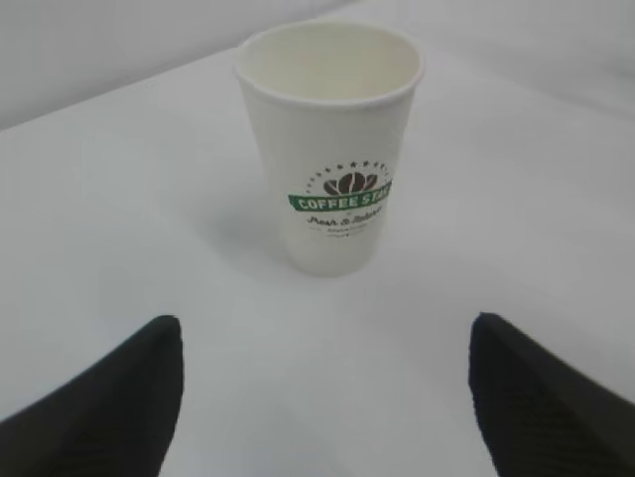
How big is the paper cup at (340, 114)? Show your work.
Physical span ≈ 12.5 cm
Opposite edges: (316, 21), (375, 247)
Span in the image = √((375 − 316)² + (247 − 21)²) = 234 px
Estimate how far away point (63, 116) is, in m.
0.41
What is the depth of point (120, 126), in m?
0.40
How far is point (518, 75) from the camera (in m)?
0.47
